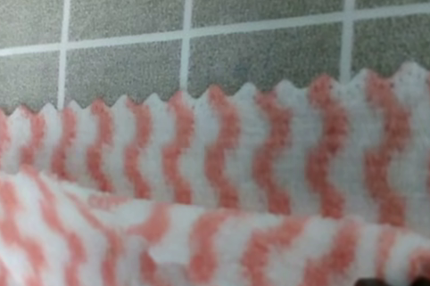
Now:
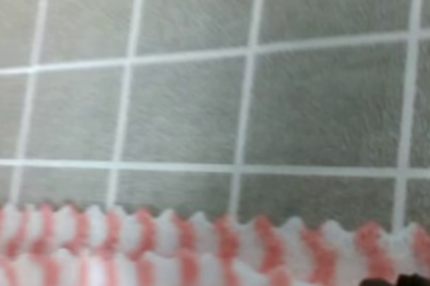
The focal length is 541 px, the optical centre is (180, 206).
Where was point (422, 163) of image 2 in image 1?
[368, 3]
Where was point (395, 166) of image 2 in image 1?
[342, 9]
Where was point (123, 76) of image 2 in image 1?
out of view
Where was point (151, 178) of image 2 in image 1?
[101, 55]
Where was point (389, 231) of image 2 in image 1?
[338, 77]
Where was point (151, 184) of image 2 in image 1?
[101, 61]
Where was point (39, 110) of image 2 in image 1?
out of view
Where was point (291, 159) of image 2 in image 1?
[239, 16]
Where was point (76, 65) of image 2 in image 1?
out of view
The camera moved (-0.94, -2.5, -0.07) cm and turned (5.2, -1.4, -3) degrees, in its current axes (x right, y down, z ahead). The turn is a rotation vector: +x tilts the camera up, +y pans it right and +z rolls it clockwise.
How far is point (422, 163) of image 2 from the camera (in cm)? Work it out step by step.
Same point in image 1: (368, 3)
Lens distortion: small
Without the rotation = (368, 3) rotated by (-5.2, 1.4, 3) degrees = (386, 66)
Parallax in y = 66 - 163 = -97 px
Pixels from centre = 66 - 206 = -140 px
Depth = (focal length * move down - pixels from centre * move ahead) / parallax = (541 * (-2.5) - (-140) * (-0.07)) / (-97) = (-1352.5 - 9.8) / (-97) = -1362.3 / (-97) = 14.0 cm
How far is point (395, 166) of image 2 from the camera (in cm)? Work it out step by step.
Same point in image 1: (342, 9)
Lens distortion: small
Without the rotation = (342, 9) rotated by (-5.2, 1.4, 3) degrees = (360, 70)
Parallax in y = 70 - 166 = -96 px
Pixels from centre = 70 - 206 = -136 px
Depth = (focal length * move down - pixels from centre * move ahead) / parallax = (541 * (-2.5) - (-136) * (-0.07)) / (-96) = (-1352.5 - 9.52) / (-96) = -1362.02 / (-96) = 14.2 cm
